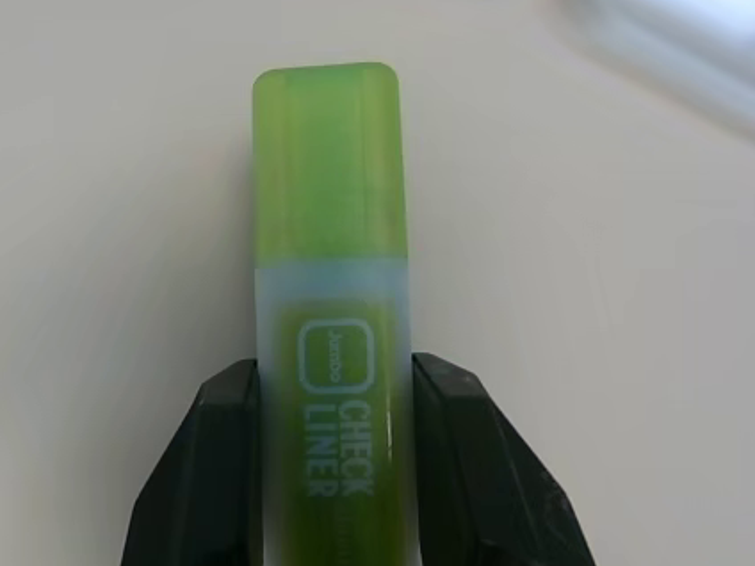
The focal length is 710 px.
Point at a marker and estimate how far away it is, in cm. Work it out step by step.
Position in the image: (330, 287)
Endpoints: (261, 367), (411, 362)
Size in the image = √((411 - 261)² + (367 - 362)²) = 150 px
True size ≈ 2.3 cm
Distance = focal length × true size / size in the image = 710 × 2.3 / 150 = 10.9 cm
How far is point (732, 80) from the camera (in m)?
0.151
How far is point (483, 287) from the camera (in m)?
0.150
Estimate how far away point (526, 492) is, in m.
0.084
